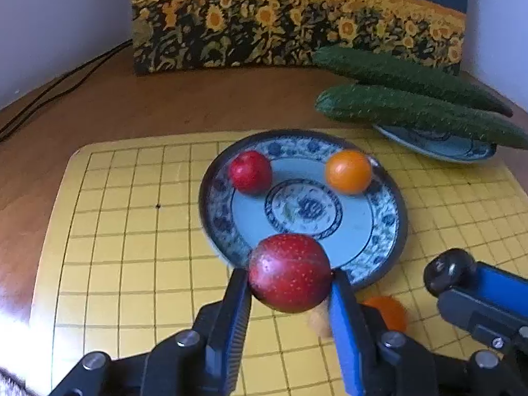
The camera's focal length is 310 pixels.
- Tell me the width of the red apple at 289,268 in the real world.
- ~30 mm
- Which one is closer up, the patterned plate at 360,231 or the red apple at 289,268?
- the red apple
